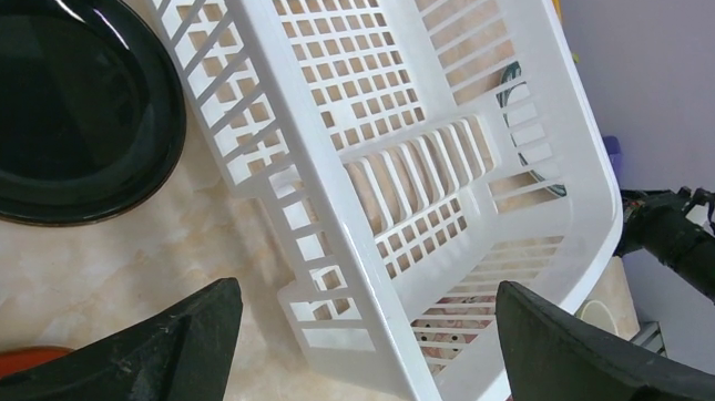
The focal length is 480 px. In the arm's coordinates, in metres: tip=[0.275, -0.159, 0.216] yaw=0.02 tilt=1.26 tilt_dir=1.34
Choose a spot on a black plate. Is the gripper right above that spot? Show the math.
Black plate: pixel (34, 99)
Spot straight below the gripper: (164, 337)
Gap right in the picture ≈ -0.094 m
Gap up in the picture ≈ 0.122 m
Picture right, in the arm's axes = (cos(yaw), sin(yaw)) = (cos(0.02), sin(0.02)) = (1.000, 0.020)
Picture up, in the arm's axes = (-sin(yaw), cos(yaw)) = (-0.020, 1.000)
Move = gap right * picture right + gap up * picture up = -0.094 * (1.000, 0.020) + 0.122 * (-0.020, 1.000) = (-0.096, 0.120) m
Target = tip + move = (0.275, -0.159) + (-0.096, 0.120) = (0.179, -0.039) m
Length of the move = sqrt((-0.096)^2 + 0.120^2) = 0.154 m
Lined up (within 0.02 m)? 0.154 >= 0.02, so no
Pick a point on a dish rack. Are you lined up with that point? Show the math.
Dish rack: pixel (400, 153)
Spot straight below the gripper: (164, 337)
Gap right in the picture ≈ 0.155 m
Gap up in the picture ≈ 0.156 m
Picture right, in the arm's axes = (cos(yaw), sin(yaw)) = (cos(0.02), sin(0.02)) = (1.000, 0.020)
Picture up, in the arm's axes = (-sin(yaw), cos(yaw)) = (-0.020, 1.000)
Move = gap right * picture right + gap up * picture up = 0.155 * (1.000, 0.020) + 0.156 * (-0.020, 1.000) = (0.152, 0.159) m
Target = tip + move = (0.275, -0.159) + (0.152, 0.159) = (0.427, 0.000) m
Length of the move = sqrt(0.152^2 + 0.159^2) = 0.220 m
Lined up (within 0.02 m)? 0.220 >= 0.02, so no
